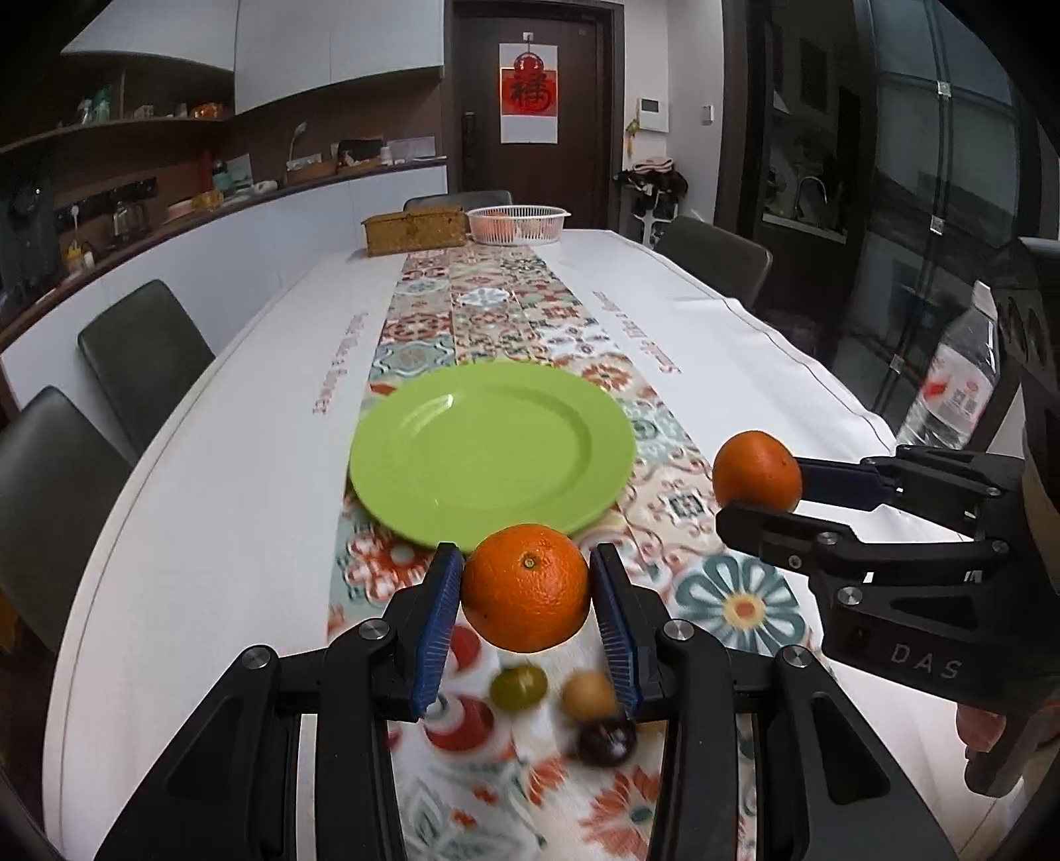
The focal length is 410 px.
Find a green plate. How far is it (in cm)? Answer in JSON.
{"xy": [469, 452], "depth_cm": 31.6}
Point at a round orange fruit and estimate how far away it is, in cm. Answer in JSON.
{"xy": [524, 587], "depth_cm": 10.4}
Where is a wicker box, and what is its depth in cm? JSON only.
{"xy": [436, 225], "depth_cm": 87.4}
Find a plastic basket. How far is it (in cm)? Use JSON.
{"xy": [495, 225], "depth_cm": 88.3}
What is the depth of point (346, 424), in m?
0.35
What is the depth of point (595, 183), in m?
2.05
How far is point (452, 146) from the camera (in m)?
1.65
